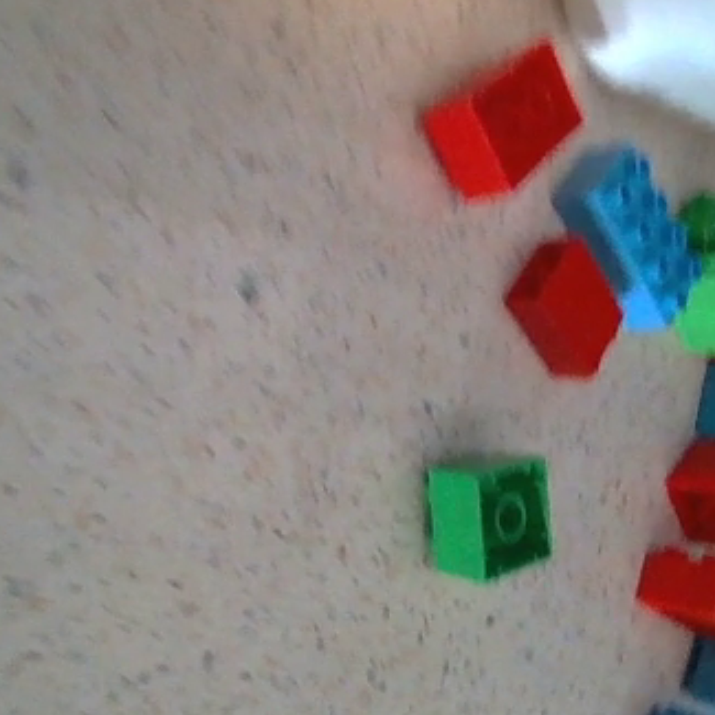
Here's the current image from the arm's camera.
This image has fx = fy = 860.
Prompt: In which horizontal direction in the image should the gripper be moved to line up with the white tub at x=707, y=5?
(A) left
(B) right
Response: (B)

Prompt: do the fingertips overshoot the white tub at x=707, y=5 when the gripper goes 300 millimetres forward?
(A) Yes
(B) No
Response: (A)

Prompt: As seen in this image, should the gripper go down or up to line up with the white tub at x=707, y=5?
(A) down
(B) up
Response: (B)

